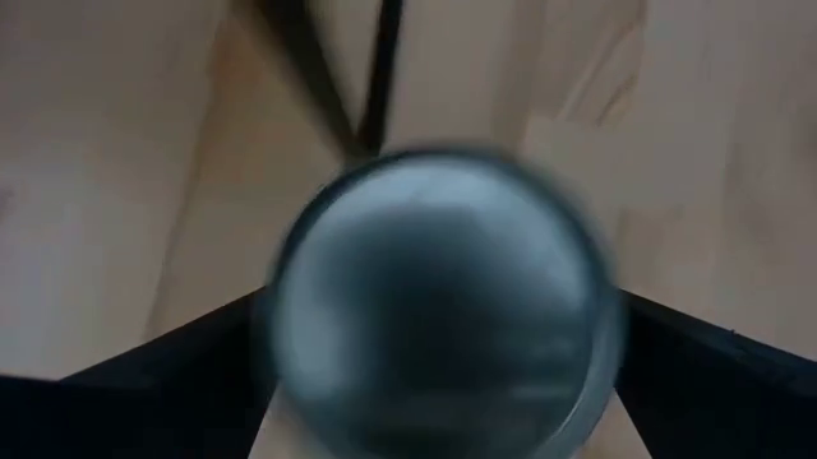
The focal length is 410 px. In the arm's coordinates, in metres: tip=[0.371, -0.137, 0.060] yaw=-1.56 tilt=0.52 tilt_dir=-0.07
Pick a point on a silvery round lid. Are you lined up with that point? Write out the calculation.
Silvery round lid: pixel (447, 324)
Spot straight below the gripper: (449, 305)
Offset right in the picture: about -0.004 m
Offset up in the picture: about -0.003 m
Picture right, in the arm's axes = (cos(yaw), sin(yaw)) = (cos(-1.56), sin(-1.56)) = (0.011, -1.000)
Picture up, in the arm's axes = (-sin(yaw), cos(yaw)) = (1.000, 0.011)
Move = offset right * picture right + offset up * picture up = -0.004 * (0.011, -1.000) + (-0.003) * (1.000, 0.011) = (-0.003, 0.004) m
Target = tip + move = (0.371, -0.137) + (-0.003, 0.004) = (0.368, -0.133) m
Length of the move = sqrt((-0.003)^2 + 0.004^2) = 0.005 m
Lined up (within 0.02 m)? 0.005 < 0.02, so yes
